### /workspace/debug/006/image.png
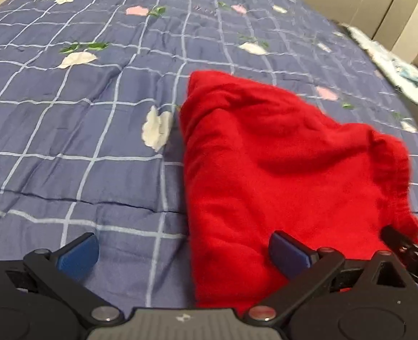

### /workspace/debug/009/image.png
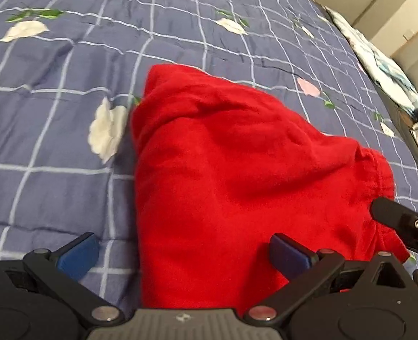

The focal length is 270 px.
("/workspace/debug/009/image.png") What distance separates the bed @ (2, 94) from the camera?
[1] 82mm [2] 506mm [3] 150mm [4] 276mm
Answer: [3]
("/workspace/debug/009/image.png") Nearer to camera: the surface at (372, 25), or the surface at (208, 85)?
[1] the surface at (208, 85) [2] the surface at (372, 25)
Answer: [1]
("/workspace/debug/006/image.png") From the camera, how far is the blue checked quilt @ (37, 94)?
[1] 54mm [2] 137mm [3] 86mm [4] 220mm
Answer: [4]
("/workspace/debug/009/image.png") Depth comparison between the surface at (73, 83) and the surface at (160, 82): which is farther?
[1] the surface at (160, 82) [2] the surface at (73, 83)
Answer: [2]
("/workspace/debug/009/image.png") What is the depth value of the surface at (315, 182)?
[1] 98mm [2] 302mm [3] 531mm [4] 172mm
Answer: [4]
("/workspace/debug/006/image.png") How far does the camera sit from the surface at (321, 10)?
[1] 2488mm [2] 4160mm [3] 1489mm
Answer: [3]
